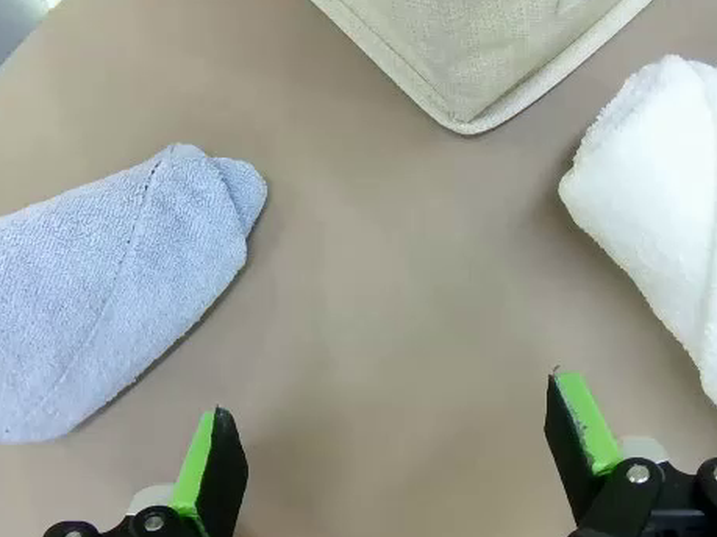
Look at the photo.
[request] What's the camera depth reading for the surface at <513, 122>?
[reply] 24.3 cm
[request] Is it the surface at <510, 167> or the surface at <706, 523> that's farther from the camera?
[reply] The surface at <510, 167>
[request] How far does the camera sit from the surface at <425, 420>?
[reply] 24.2 cm
[request] The surface at <356, 395> is how far from the camera?
[reply] 24.8 cm
[request] Say the depth of the surface at <300, 16>.
[reply] 26.5 cm
[request] Where along the depth axis is the surface at <250, 433>, counting from the camera?
[reply] 25.6 cm
